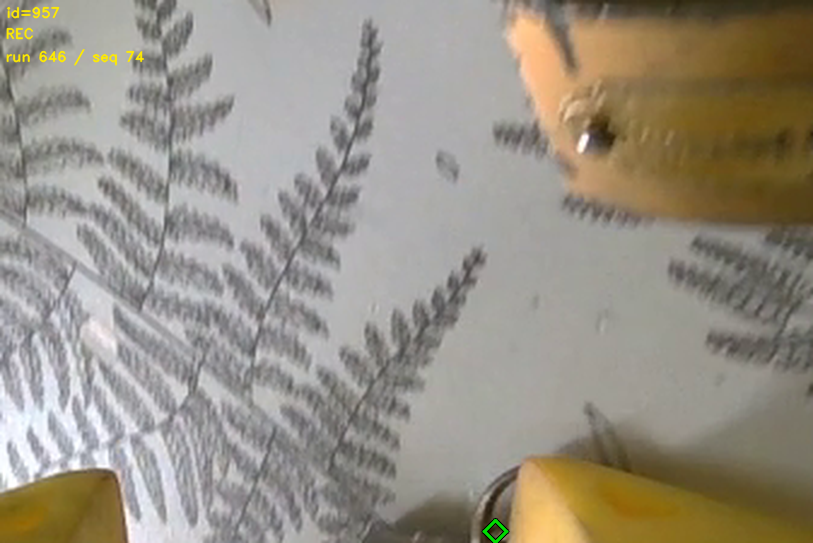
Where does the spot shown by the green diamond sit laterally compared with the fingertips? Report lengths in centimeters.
1.8 cm to the right
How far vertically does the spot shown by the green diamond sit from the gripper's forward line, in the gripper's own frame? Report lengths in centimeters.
0.8 cm down
